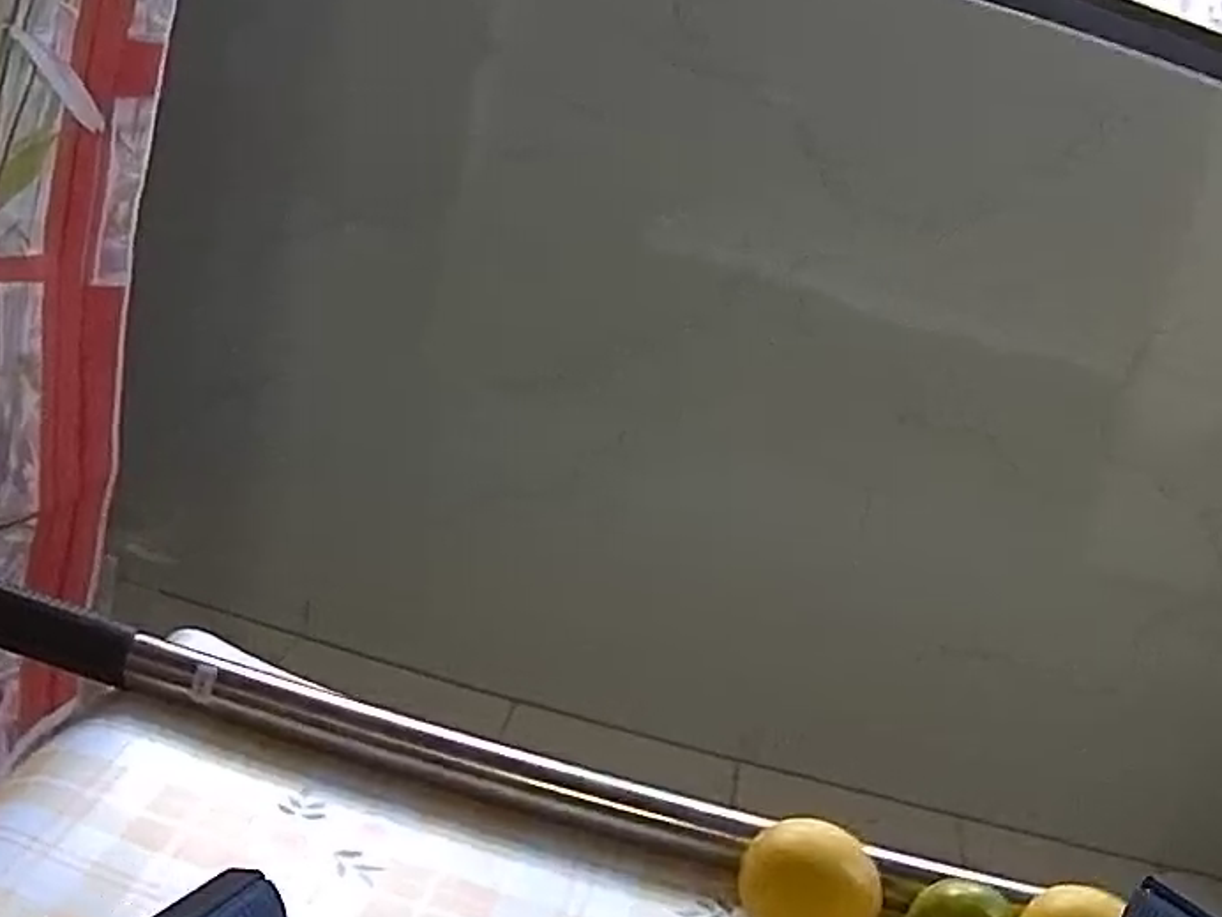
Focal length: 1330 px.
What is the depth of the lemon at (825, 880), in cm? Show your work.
Real span ≈ 6.1 cm
Edge pixels: (739, 880), (880, 880)
Span in pixels = 880 - 739 = 141 px
Distance = focal length * real span / span in pixels = 1330 * 6.1 / 141 = 57.5 cm
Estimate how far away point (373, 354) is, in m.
1.582
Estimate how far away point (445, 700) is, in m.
1.667
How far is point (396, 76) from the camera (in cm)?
146.6
